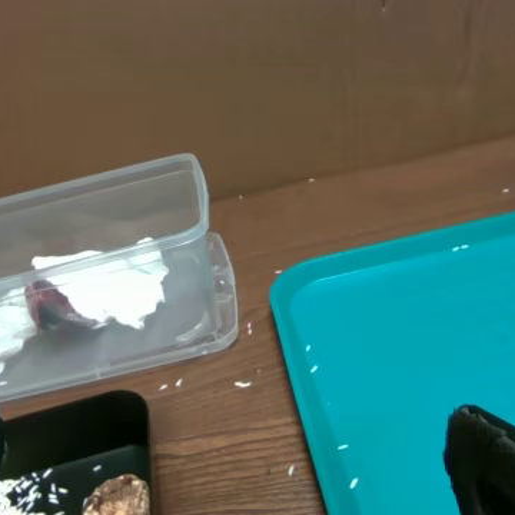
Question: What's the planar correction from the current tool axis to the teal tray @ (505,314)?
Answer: Move the gripper 20.1 cm to the right and 10.9 cm down.

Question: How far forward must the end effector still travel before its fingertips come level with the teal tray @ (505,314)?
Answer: Estimated 21.1 cm.

